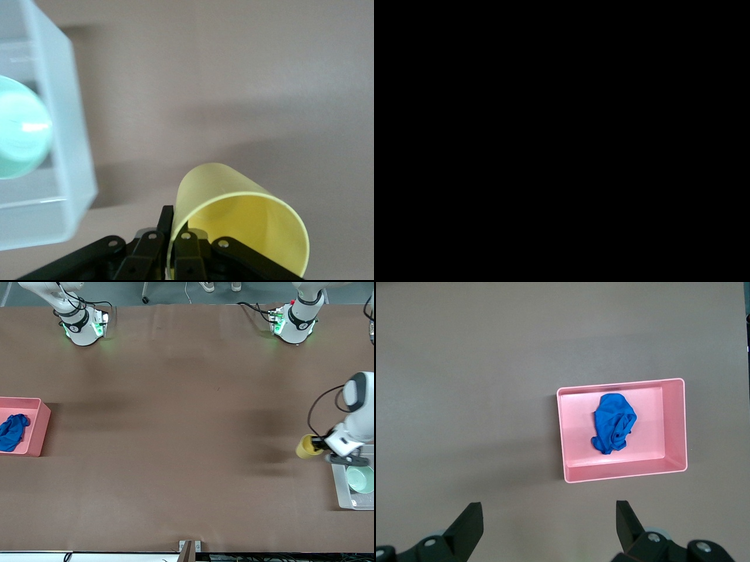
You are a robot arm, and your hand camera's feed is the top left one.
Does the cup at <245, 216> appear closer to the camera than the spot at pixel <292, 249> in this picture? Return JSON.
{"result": false}
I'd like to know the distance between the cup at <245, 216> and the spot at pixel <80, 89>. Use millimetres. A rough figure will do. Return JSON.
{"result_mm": 260}
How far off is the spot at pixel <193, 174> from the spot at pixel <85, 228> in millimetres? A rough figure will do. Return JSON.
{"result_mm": 229}
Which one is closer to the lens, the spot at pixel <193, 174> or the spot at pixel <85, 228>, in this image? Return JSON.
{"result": "spot at pixel <193, 174>"}
